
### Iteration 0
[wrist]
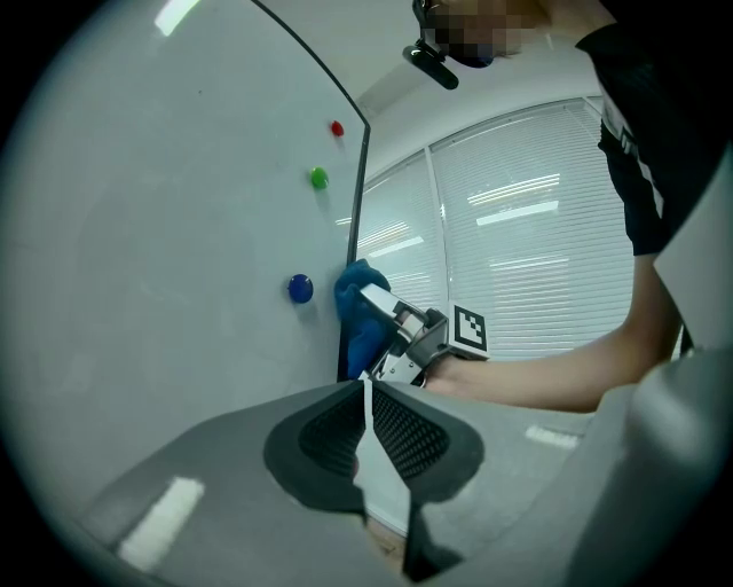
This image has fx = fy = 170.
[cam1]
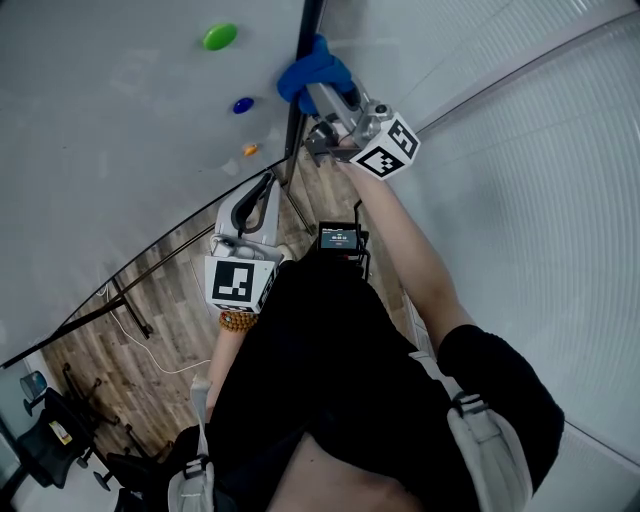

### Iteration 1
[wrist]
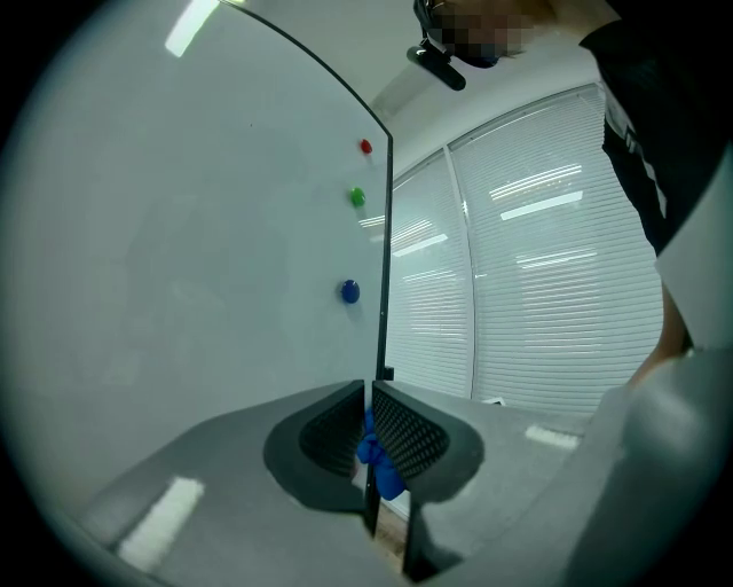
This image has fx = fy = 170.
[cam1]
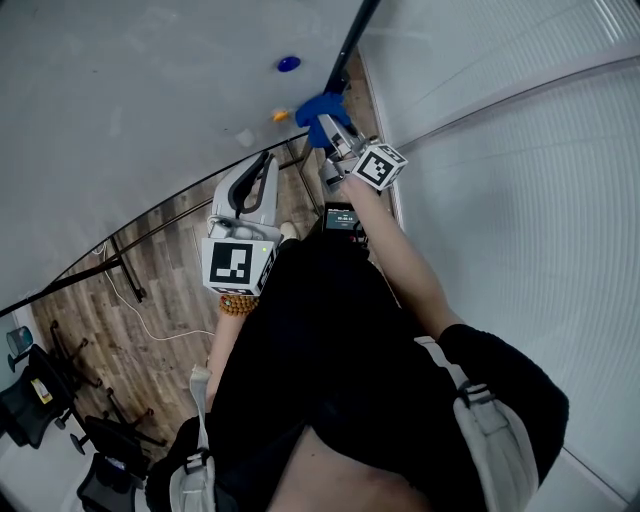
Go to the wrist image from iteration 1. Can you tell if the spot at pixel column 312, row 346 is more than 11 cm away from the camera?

Yes.

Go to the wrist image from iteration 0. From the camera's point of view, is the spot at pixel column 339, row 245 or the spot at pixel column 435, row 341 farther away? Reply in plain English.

The spot at pixel column 339, row 245 is farther.

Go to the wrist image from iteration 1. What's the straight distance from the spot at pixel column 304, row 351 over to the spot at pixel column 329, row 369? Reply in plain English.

Straight line: 4.3 cm.

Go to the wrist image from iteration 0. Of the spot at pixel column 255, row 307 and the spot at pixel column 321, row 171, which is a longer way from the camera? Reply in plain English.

The spot at pixel column 321, row 171 is farther.

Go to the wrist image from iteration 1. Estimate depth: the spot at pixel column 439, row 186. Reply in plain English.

That's 90.3 cm.

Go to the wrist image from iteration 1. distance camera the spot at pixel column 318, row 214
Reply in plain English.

I'd estimate 19.8 cm.

